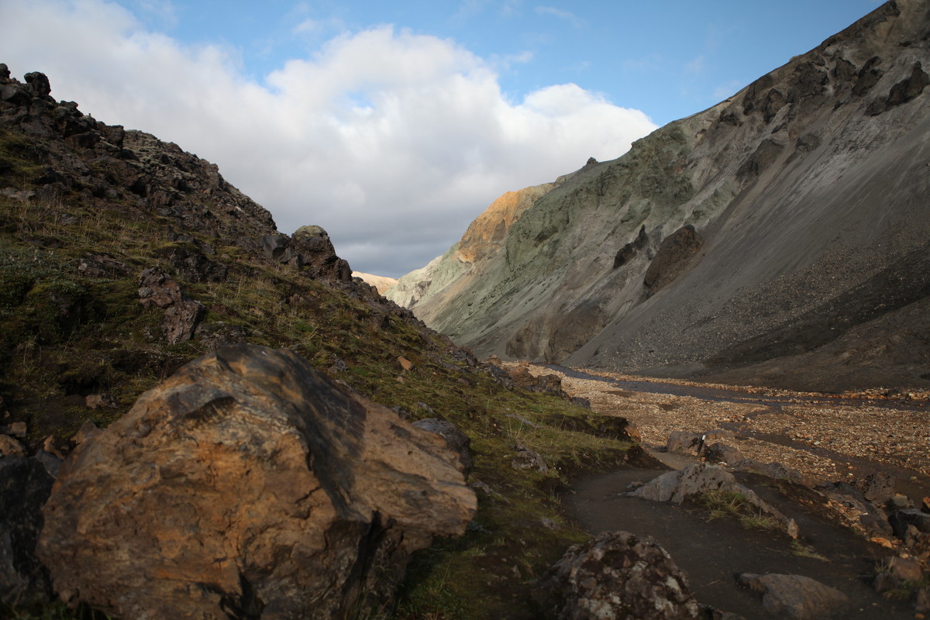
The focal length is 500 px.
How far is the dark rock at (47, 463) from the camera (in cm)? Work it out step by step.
Edges: (34, 456), (59, 469)
Physical size ≈ 23.3 cm
Size in pixels = √((59 − 34)² + (469 − 456)²) = 28 px
Distance from the camera = focal length × physical size / size in pixels = 500 × 23.3 / 28 = 416.1 cm
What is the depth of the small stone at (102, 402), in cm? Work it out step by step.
Edges: (84, 401), (115, 400)
Physical size ≈ 36.3 cm
Size in pixels = √((115 − 84)² + (401 − 400)²) = 31 px
Distance from the camera = focal length × physical size / size in pixels = 500 × 36.3 / 31 = 585.5 cm
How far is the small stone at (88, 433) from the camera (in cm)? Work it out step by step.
Edges: (94, 423), (75, 444)
Physical size ≈ 22.0 cm
Size in pixels = √((94 − 75)² + (444 − 423)²) = 28 px
Distance from the camera = focal length × physical size / size in pixels = 500 × 22.0 / 28 = 392.9 cm
